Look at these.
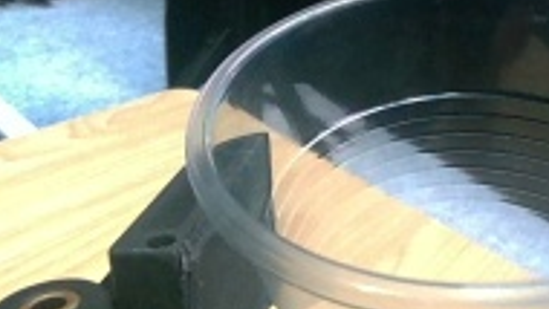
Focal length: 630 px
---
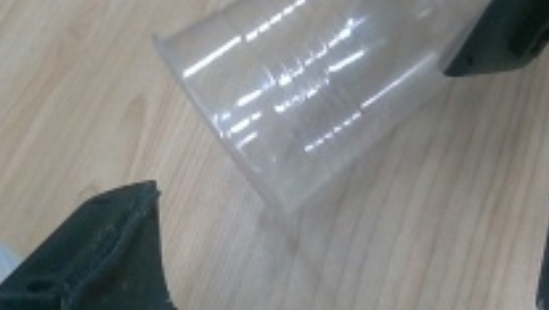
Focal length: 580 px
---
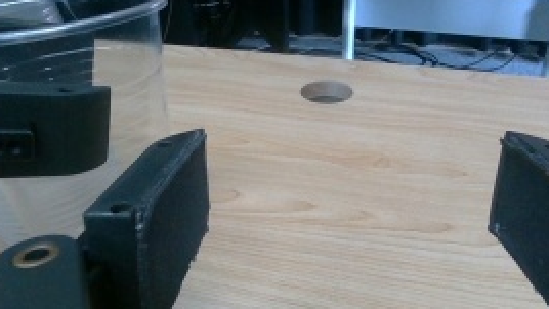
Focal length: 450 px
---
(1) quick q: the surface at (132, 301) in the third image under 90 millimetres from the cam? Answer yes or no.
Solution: Yes.
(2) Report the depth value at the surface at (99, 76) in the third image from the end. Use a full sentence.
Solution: The camera is separated from the surface at (99, 76) in the third image from the end by 1876 millimetres.
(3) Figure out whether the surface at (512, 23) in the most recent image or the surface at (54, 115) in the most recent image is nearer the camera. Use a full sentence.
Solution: Between the surface at (512, 23) in the most recent image and the surface at (54, 115) in the most recent image, the nearer to the camera turns out to be the surface at (54, 115) in the most recent image.
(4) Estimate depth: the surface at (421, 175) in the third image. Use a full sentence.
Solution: The z-distance from the camera to the surface at (421, 175) in the third image is 305 millimetres.
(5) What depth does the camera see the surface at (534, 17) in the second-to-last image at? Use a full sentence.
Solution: The distance from the camera to the surface at (534, 17) in the second-to-last image is 154 millimetres.
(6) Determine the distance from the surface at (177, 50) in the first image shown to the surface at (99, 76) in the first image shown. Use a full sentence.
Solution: The 3D distance between the surface at (177, 50) in the first image shown and the surface at (99, 76) in the first image shown comes to 468 millimetres.
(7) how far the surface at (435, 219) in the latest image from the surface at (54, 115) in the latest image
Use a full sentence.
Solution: The surface at (435, 219) in the latest image and the surface at (54, 115) in the latest image sit about 222 millimetres from each other.
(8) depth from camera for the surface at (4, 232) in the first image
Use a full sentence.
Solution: The range from the camera to the surface at (4, 232) in the first image is 379 millimetres.
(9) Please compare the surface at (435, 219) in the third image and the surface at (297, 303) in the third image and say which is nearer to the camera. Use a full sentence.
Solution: In the comparison between the surface at (435, 219) in the third image and the surface at (297, 303) in the third image, the closer to the camera is the surface at (297, 303) in the third image.
